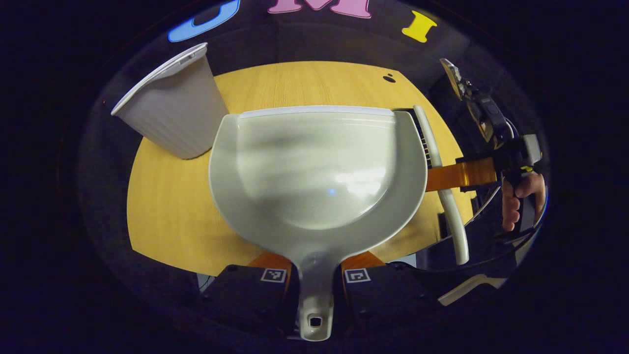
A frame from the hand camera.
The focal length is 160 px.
Say the depth of pixel <362, 279>. Answer in cm. Answer in JSON.
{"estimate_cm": 6.3}
Q: distance between pixel <362, 279> and pixel <254, 274>, in cm? Answer in JSON.
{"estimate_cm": 5.7}
Depth-wise, pixel <365, 259> or pixel <246, 277>: which comes first? Answer in JSON.
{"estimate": "pixel <246, 277>"}
What is the direct line distance between pixel <246, 277> and pixel <365, 259>, in cm? Answer in JSON.
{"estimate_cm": 7.4}
